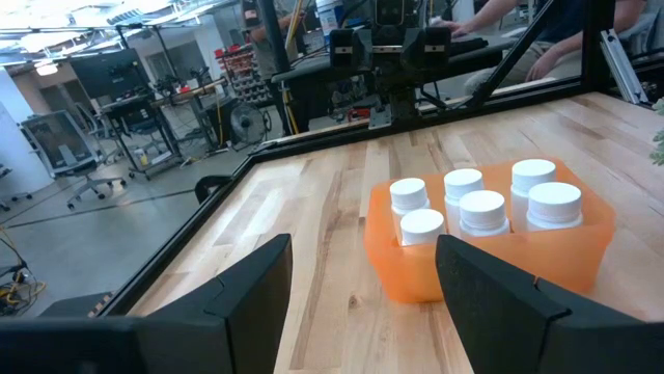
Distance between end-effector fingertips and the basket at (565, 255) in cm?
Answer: Approx. 20.4 centimeters
